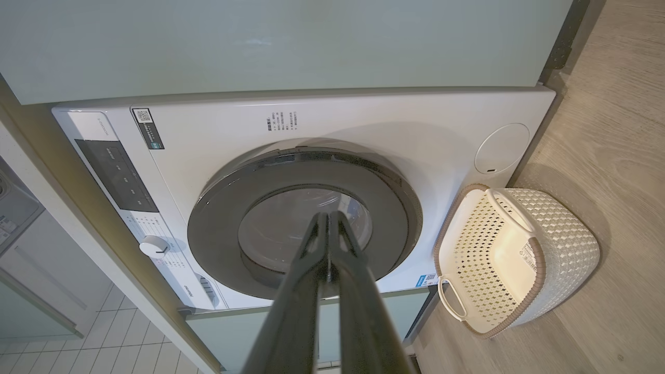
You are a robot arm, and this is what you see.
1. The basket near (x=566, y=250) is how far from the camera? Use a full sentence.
In camera coordinates, the basket near (x=566, y=250) has a depth of 14.0 inches.
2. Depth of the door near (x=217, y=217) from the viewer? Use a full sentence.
The distance between the camera and the door near (x=217, y=217) comes out to 17.0 inches.
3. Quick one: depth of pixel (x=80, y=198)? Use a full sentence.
From the viewpoint of this photo, pixel (x=80, y=198) is 15.9 inches away.
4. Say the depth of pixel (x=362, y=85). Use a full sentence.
Pixel (x=362, y=85) lies at roughly 13.9 inches from the camera.
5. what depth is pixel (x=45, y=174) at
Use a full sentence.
The scene depth at pixel (x=45, y=174) is 13.6 inches.
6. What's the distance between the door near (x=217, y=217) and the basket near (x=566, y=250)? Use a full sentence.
Measured point to point, the door near (x=217, y=217) and the basket near (x=566, y=250) are 21.5 inches apart.
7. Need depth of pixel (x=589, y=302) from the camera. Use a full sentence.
Relative to the camera, pixel (x=589, y=302) sits at a depth of 15.7 inches.
